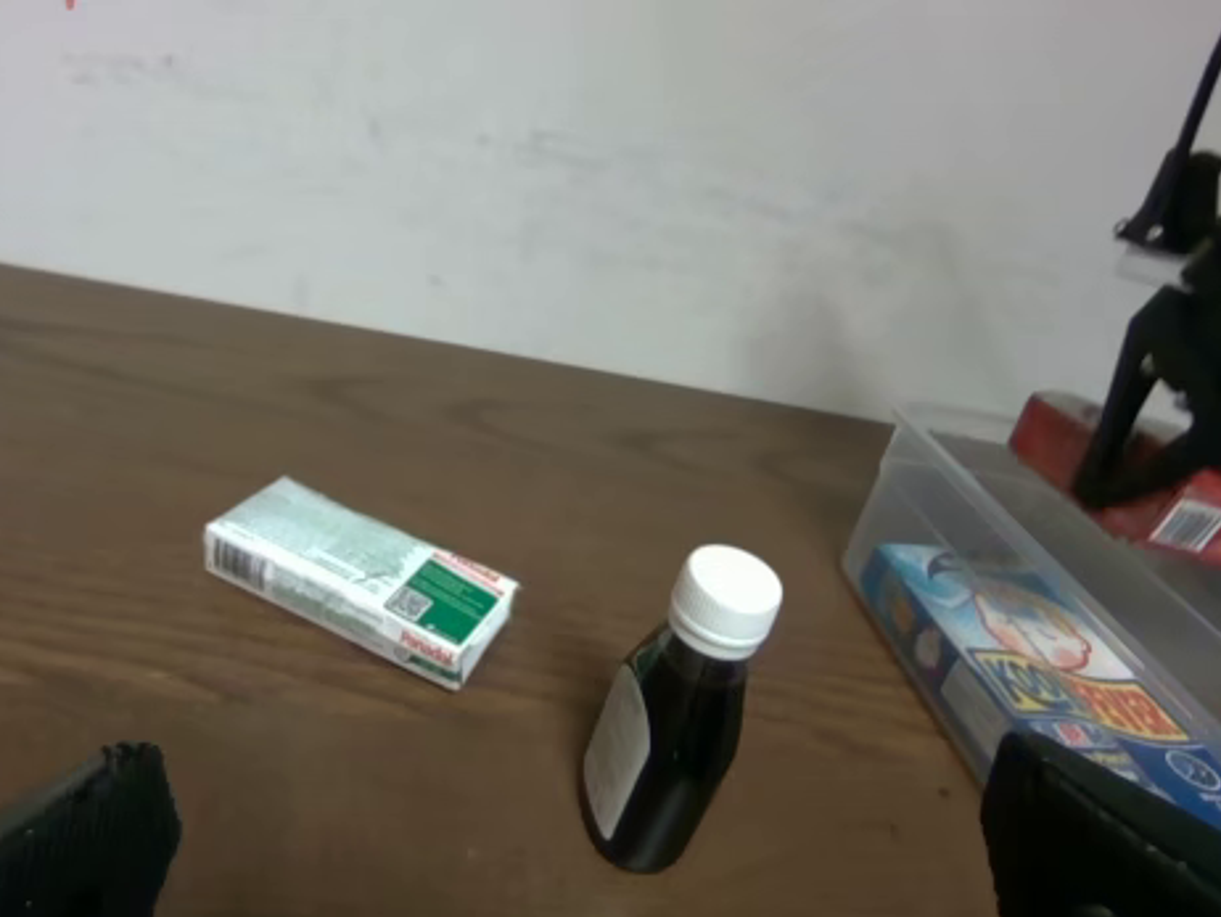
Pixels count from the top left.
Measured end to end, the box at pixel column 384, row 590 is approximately 121mm.
